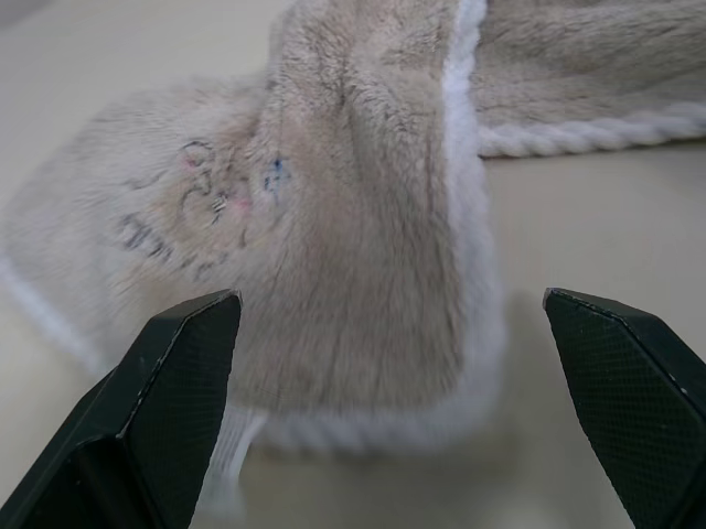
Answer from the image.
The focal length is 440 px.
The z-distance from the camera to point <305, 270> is 11.4 cm.
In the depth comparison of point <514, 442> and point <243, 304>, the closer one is point <514, 442>.
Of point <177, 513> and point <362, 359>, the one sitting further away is point <362, 359>.
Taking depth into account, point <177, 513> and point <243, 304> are 5.7 cm apart.
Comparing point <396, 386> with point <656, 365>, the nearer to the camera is point <656, 365>.
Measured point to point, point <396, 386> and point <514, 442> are 2.7 cm apart.
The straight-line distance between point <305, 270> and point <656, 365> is 7.8 cm.
